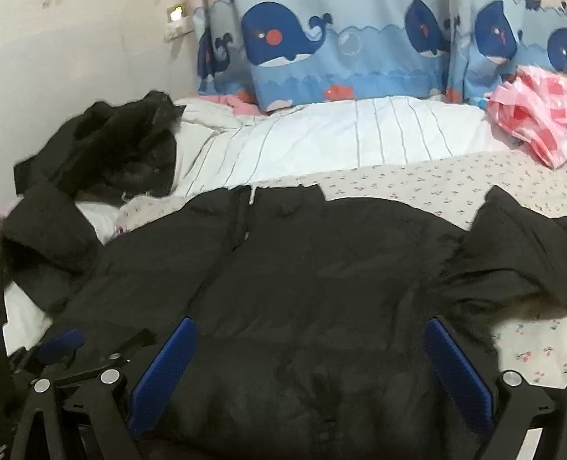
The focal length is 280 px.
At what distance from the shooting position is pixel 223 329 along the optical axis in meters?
0.237

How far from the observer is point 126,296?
305 mm

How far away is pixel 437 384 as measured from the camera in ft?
0.488

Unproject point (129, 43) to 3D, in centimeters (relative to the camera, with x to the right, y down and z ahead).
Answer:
(-72.0, -84.6, 91.9)

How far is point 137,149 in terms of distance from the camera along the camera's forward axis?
2.057 feet

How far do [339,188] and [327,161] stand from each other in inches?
4.58

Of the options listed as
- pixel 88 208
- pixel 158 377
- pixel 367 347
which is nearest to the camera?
pixel 158 377

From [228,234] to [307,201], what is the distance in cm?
13.1

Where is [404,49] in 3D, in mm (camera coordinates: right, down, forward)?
(380, -598, 713)

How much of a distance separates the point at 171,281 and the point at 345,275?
0.680ft

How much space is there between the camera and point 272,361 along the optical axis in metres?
0.196

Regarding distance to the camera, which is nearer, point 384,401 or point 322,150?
point 384,401

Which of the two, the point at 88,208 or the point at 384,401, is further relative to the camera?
the point at 88,208

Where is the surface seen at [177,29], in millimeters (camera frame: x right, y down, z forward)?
(-455, -822, 868)

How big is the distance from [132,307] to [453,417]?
13.05 inches

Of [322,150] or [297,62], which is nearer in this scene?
[322,150]

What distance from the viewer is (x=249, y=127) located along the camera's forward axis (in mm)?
780

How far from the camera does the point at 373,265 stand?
0.951 ft

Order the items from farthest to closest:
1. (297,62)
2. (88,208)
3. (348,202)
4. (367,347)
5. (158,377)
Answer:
(297,62)
(88,208)
(348,202)
(367,347)
(158,377)

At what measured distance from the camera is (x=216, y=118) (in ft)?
2.642

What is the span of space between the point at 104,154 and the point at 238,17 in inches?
23.67

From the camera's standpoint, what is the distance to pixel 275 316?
241 mm

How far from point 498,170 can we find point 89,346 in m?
0.710
